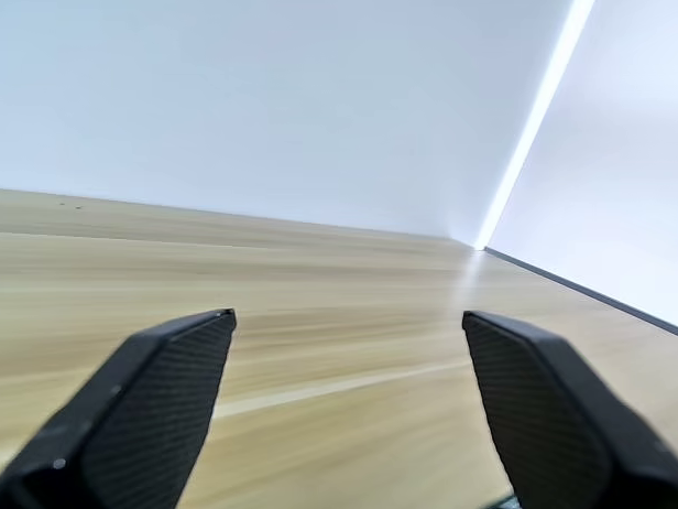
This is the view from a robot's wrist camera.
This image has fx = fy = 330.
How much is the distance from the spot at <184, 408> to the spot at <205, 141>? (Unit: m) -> 0.563
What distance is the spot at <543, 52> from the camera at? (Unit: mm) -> 733
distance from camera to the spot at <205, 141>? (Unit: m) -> 0.557
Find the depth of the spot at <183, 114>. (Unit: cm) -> 53.0
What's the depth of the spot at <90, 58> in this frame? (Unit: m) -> 0.461
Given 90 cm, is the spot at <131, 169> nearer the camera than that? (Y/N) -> Y.
